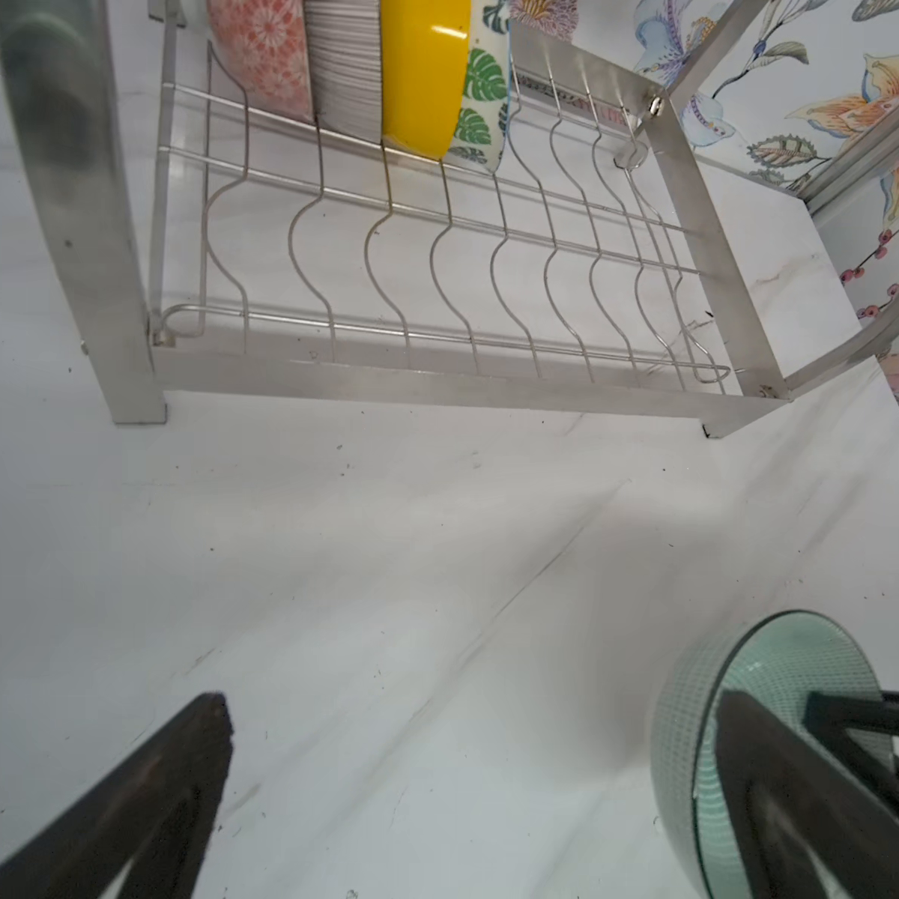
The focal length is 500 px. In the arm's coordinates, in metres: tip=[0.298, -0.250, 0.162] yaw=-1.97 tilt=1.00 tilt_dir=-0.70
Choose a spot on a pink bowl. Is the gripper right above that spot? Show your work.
Pink bowl: pixel (259, 35)
Where the gripper would land: (333, 716)
Offset right in the picture ≈ -0.080 m
Offset up in the picture ≈ 0.256 m
Picture right, in the arm's axes = (cos(yaw), sin(yaw)) = (cos(-1.97), sin(-1.97)) = (-0.389, -0.921)
Picture up, in the arm's axes = (-sin(yaw), cos(yaw)) = (0.921, -0.389)
Move = offset right · picture right + offset up · picture up = -0.080 · (-0.389, -0.921) + 0.256 · (0.921, -0.389) = (0.267, -0.026) m
Goal = tip + move = (0.298, -0.250) + (0.267, -0.026) = (0.565, -0.276) m
Length of the move = √(0.267² + (-0.026)²) = 0.268 m
Lined up (within 0.02 m)? 0.268 ≥ 0.02, so no
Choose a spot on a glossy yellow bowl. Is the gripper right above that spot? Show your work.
Glossy yellow bowl: pixel (414, 114)
Where the gripper would land: (333, 716)
Offset right in the picture ≈ -0.004 m
Offset up in the picture ≈ 0.270 m
Picture right, in the arm's axes = (cos(yaw), sin(yaw)) = (cos(-1.97), sin(-1.97)) = (-0.389, -0.921)
Picture up, in the arm's axes = (-sin(yaw), cos(yaw)) = (0.921, -0.389)
Move = offset right · picture right + offset up · picture up = -0.004 · (-0.389, -0.921) + 0.270 · (0.921, -0.389) = (0.250, -0.101) m
Goal = tip + move = (0.298, -0.250) + (0.250, -0.101) = (0.548, -0.351) m
Length of the move = √(0.250² + (-0.101)²) = 0.270 m
Lined up (within 0.02 m)? 0.270 ≥ 0.02, so no
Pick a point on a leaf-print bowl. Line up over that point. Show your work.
Leaf-print bowl: pixel (479, 138)
Where the gripper would land: (333, 716)
Offset right in the picture ≈ 0.034 m
Offset up in the picture ≈ 0.274 m
Picture right, in the arm's axes = (cos(yaw), sin(yaw)) = (cos(-1.97), sin(-1.97)) = (-0.389, -0.921)
Picture up, in the arm's axes = (-sin(yaw), cos(yaw)) = (0.921, -0.389)
Move = offset right · picture right + offset up · picture up = 0.034 · (-0.389, -0.921) + 0.274 · (0.921, -0.389) = (0.239, -0.138) m
Goal = tip + move = (0.298, -0.250) + (0.239, -0.138) = (0.537, -0.388) m
Length of the move = √(0.239² + (-0.138)²) = 0.276 m
Lined up before moving (within 0.02 m)? 0.276 ≥ 0.02, so no
